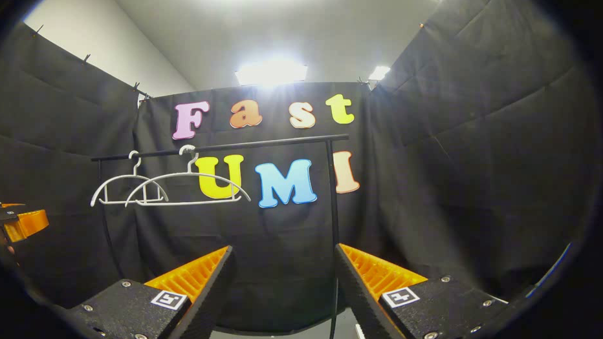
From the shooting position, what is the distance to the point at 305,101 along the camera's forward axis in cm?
143.0

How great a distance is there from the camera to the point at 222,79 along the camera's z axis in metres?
3.005

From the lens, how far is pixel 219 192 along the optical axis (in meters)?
1.192

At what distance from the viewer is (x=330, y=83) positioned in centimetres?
149.4

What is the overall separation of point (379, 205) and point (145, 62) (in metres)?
3.074

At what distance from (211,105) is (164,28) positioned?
66.97 inches

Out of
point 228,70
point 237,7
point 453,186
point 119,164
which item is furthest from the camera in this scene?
point 228,70

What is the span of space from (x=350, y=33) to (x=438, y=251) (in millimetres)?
2909

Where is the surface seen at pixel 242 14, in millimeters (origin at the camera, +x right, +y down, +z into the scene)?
(-634, -1986, 1642)

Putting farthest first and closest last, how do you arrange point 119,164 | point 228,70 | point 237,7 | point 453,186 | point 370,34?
point 228,70 > point 370,34 > point 237,7 > point 119,164 > point 453,186

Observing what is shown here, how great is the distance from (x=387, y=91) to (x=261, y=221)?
4.017 feet

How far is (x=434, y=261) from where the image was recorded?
0.737m

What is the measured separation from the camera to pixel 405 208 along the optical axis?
1002 millimetres

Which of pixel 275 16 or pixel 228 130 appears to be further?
pixel 275 16

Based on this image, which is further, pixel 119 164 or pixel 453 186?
pixel 119 164

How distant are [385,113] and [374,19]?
1911mm

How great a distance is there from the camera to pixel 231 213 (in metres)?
1.161

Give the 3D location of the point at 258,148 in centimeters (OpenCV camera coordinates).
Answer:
(-27.2, -14.8, 129.0)

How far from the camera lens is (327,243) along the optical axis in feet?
3.865

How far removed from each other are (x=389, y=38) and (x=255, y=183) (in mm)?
2948

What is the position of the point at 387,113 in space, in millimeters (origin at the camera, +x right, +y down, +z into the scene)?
(564, -396, 1222)

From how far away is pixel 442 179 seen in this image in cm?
79.3

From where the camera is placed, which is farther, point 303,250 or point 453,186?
point 303,250
